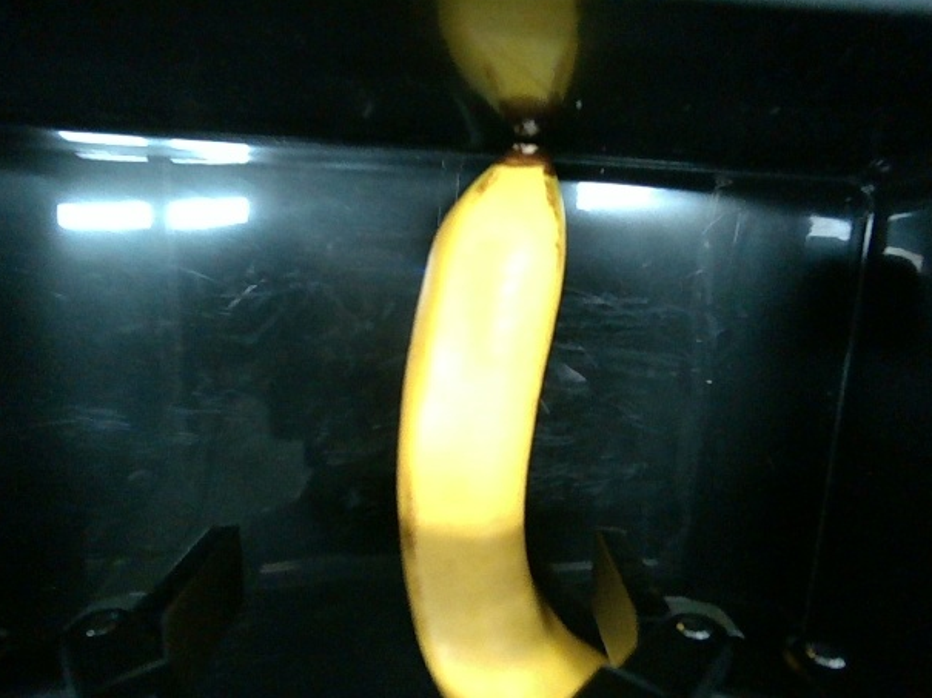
Does the end effector have to travel left to line up with the banana at pixel x=509, y=34?
no
Up or down relative to the camera picture to get the arm pointing at the banana at pixel x=509, y=34?
up
From this vantage point, how far off is the banana at pixel x=509, y=34, in centimetres?
9.7cm
